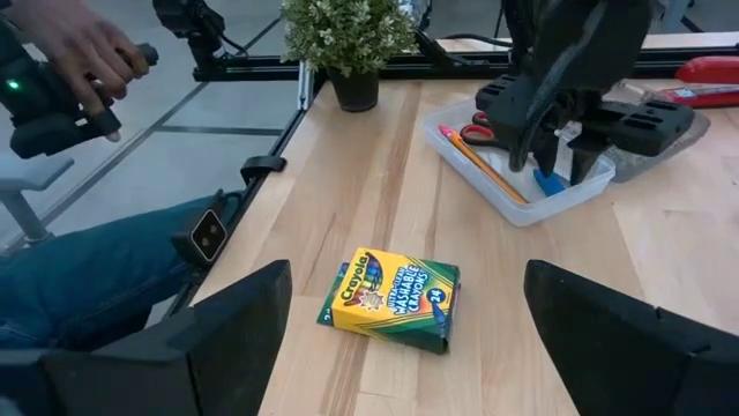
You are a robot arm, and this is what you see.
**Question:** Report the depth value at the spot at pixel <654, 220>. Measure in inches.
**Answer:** Estimated at 15.1 in.

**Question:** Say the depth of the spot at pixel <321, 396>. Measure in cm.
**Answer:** The camera is 29.1 cm from the spot at pixel <321, 396>.

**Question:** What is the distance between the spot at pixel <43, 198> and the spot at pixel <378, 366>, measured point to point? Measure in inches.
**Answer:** Around 87.4 in.

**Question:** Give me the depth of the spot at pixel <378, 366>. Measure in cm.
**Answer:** The spot at pixel <378, 366> sits about 30.3 cm away.

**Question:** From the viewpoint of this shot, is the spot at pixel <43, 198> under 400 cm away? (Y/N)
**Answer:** Y

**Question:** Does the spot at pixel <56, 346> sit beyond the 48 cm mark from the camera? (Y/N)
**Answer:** Y

